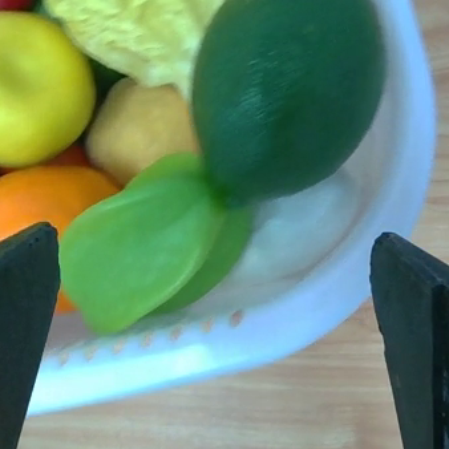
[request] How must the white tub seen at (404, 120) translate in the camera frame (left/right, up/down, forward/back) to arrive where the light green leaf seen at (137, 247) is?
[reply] left by 94 mm / down by 46 mm / forward by 14 mm
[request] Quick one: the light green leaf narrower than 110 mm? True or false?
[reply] true
